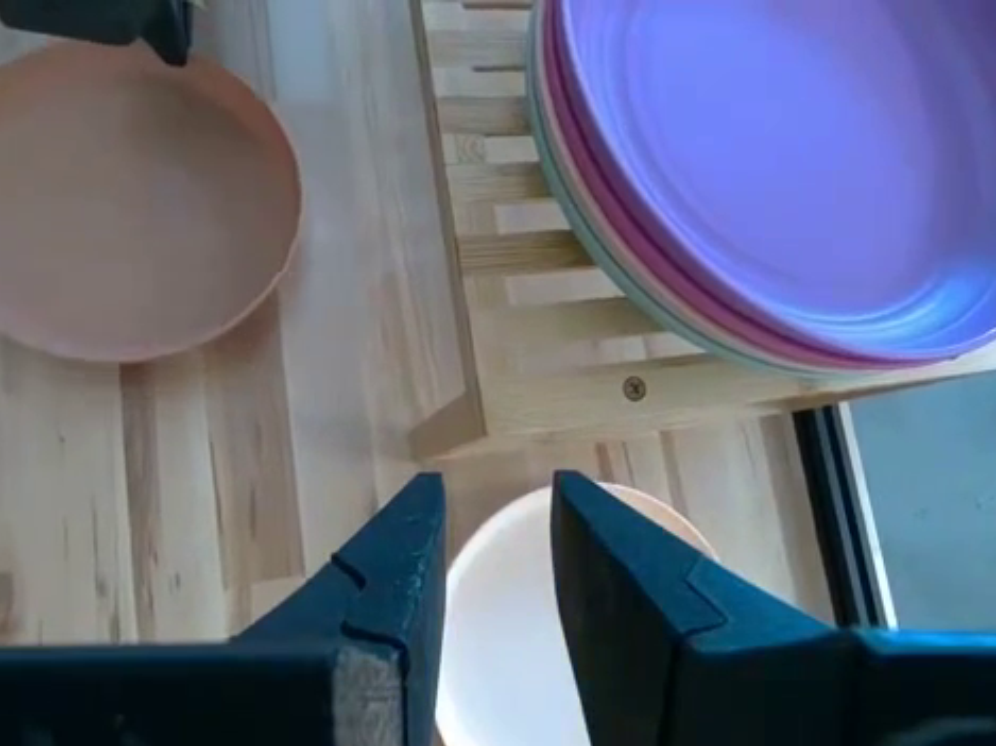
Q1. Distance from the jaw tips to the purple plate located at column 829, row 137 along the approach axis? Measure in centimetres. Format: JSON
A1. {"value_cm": 15.7}

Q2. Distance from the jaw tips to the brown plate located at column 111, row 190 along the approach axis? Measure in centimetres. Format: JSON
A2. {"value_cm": 30.8}

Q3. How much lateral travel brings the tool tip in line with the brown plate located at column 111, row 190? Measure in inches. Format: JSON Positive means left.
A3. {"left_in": 7.8}

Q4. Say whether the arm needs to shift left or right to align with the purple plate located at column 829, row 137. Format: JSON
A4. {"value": "right"}

